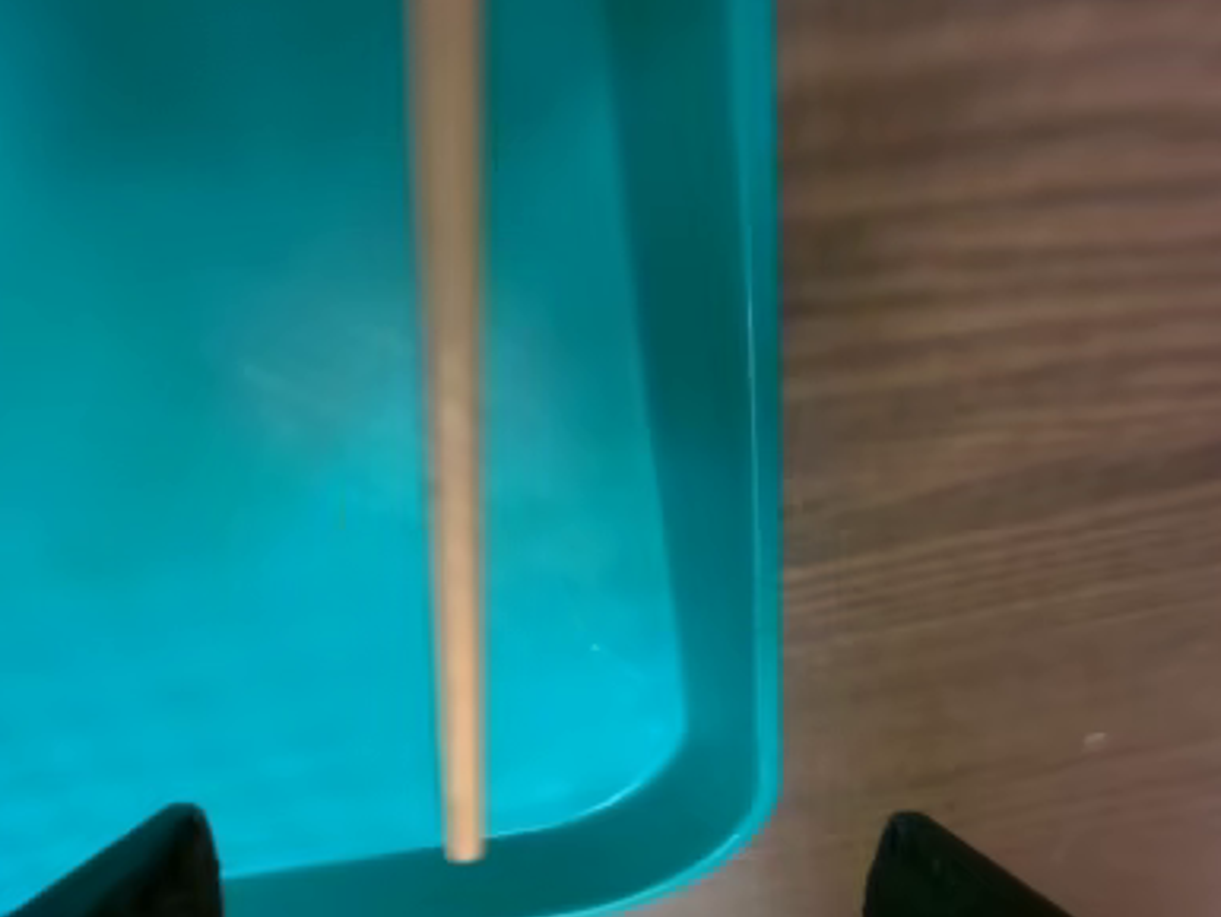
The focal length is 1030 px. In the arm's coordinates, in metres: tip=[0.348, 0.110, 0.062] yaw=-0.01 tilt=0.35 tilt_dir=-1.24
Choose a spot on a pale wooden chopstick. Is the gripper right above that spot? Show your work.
Pale wooden chopstick: pixel (445, 42)
Going straight down, the gripper lands at: (485, 422)
Error right in the picture ≈ -0.003 m
Error up in the picture ≈ 0.051 m
Picture right, in the arm's axes = (cos(yaw), sin(yaw)) = (cos(-0.01), sin(-0.01)) = (1.000, -0.010)
Picture up, in the arm's axes = (-sin(yaw), cos(yaw)) = (0.010, 1.000)
Move = error right × picture right + error up × picture up = -0.003 × (1.000, -0.010) + 0.051 × (0.010, 1.000) = (-0.002, 0.051) m
New position = tip + move = (0.348, 0.110) + (-0.002, 0.051) = (0.346, 0.161) m
Length of the move = √((-0.002)² + 0.051²) = 0.051 m
Lined up (within 0.02 m)? 0.051 ≥ 0.02, so no
